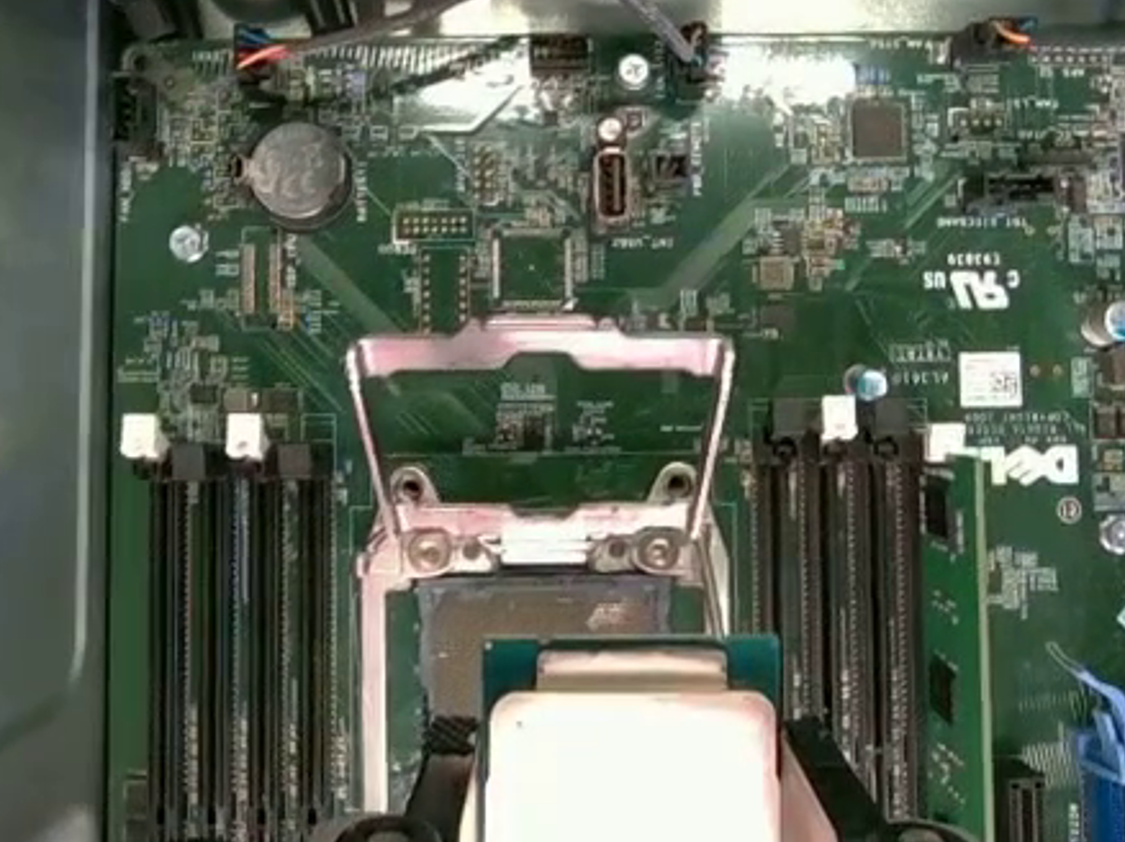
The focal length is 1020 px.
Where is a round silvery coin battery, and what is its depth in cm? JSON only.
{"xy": [296, 170], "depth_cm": 20.9}
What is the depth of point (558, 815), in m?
0.143
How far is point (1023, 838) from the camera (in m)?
0.198
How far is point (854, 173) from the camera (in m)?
0.216
